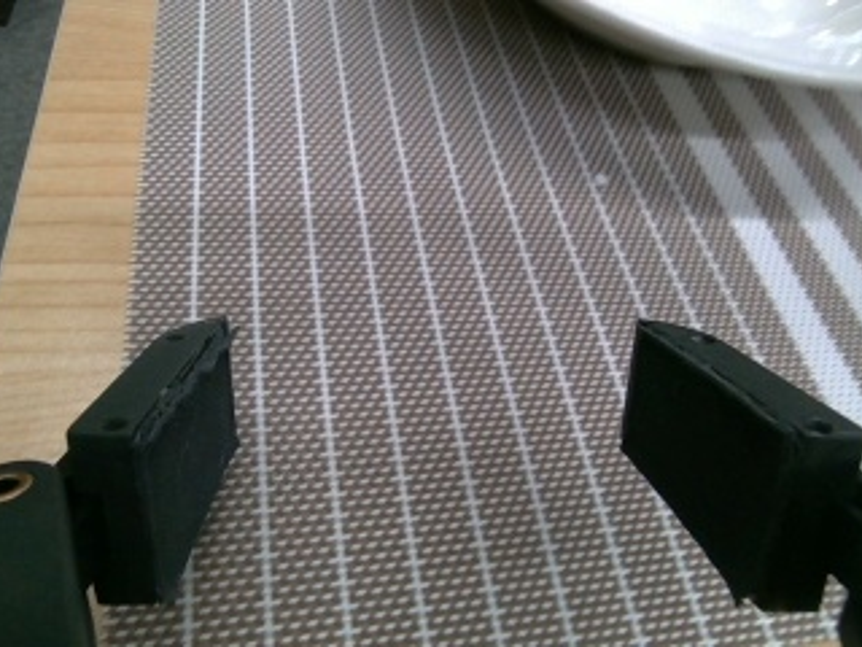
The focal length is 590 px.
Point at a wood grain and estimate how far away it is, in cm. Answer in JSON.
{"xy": [49, 367], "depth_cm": 11.1}
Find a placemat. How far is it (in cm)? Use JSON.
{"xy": [448, 190], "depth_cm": 14.8}
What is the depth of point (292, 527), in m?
0.103
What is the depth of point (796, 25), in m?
0.214
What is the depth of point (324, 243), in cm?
13.4
